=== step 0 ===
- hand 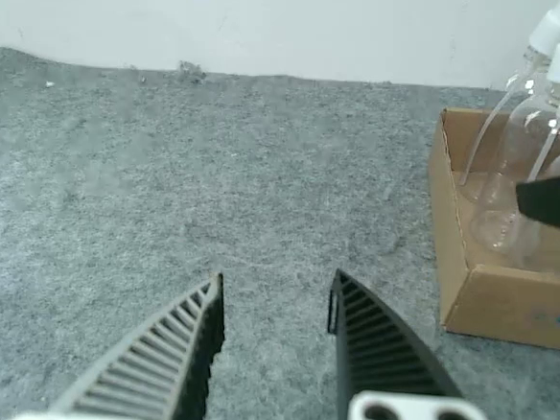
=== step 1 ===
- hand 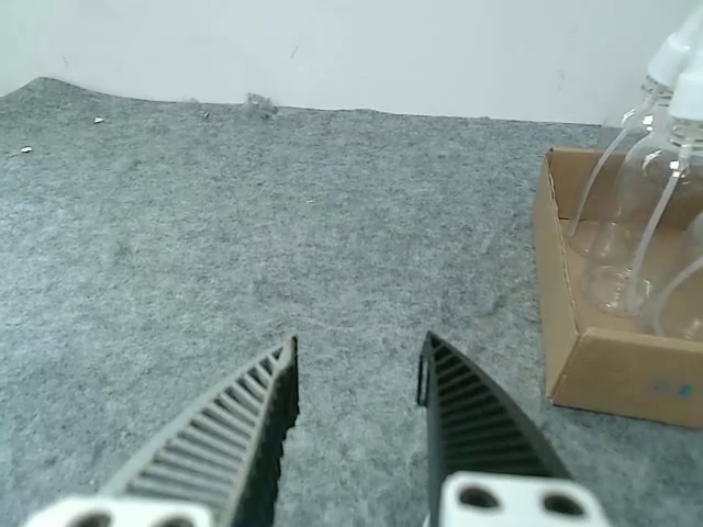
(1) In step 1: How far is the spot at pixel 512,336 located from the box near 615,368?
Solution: My estimate is 7.0 cm.
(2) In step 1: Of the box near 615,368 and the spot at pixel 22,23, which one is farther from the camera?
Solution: It would be the spot at pixel 22,23.
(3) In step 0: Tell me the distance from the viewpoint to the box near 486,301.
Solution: That's 24.8 cm.
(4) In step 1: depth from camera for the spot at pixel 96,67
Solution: Approximately 60.0 cm.
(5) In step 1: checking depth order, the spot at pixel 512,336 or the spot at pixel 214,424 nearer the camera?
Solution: Closer: the spot at pixel 214,424
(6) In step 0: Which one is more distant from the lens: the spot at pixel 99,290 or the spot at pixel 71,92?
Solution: The spot at pixel 71,92 is further.
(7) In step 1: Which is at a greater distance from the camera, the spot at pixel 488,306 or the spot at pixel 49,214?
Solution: The spot at pixel 49,214 sits farther back.
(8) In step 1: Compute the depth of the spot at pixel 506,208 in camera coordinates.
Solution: The camera is 40.9 cm from the spot at pixel 506,208.
